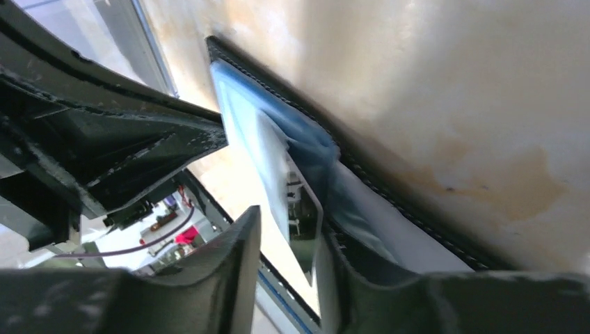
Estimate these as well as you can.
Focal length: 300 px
**Question:** Is pixel (x=270, y=277) nearer the camera than pixel (x=272, y=83), or is it the reverse?
**Answer:** Pixel (x=272, y=83)

**Question:** Can you tell how far pixel (x=467, y=241) is from the camera?
**Answer:** 8.7 cm

**Question:** What is the distance between the camera and pixel (x=355, y=253)?
**Answer:** 8.9 cm

